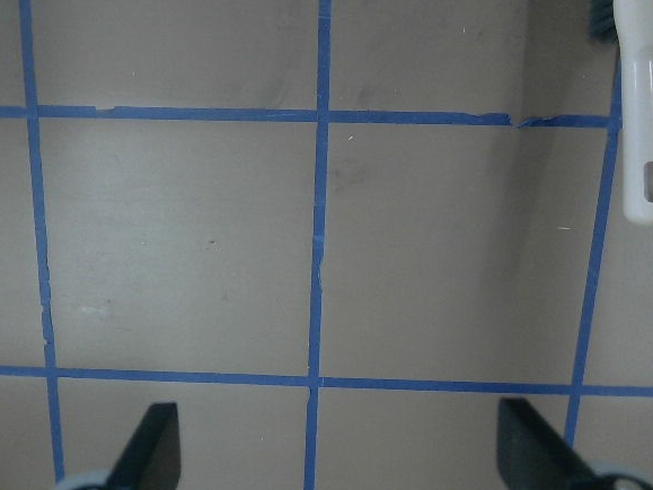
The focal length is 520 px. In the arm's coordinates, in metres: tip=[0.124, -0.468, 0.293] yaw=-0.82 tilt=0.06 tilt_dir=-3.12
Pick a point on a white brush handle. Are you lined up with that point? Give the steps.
White brush handle: pixel (634, 3)
Spot straight below the gripper: (326, 242)
Error right in the image ≈ 0.211 m
Error up in the image ≈ 0.176 m
Image right, in the arm's axes = (cos(yaw), sin(yaw)) = (cos(-0.82), sin(-0.82)) = (0.682, -0.731)
Image up, in the arm's axes = (-sin(yaw), cos(yaw)) = (0.731, 0.682)
Move = error right × image right + error up × image up = 0.211 × (0.682, -0.731) + 0.176 × (0.731, 0.682) = (0.273, -0.034) m
New position = tip + move = (0.124, -0.468) + (0.273, -0.034) = (0.397, -0.502) m
Length of the move = √(0.273² + (-0.034)²) = 0.275 m
Lined up (within 0.02 m)? 0.275 ≥ 0.02, so no
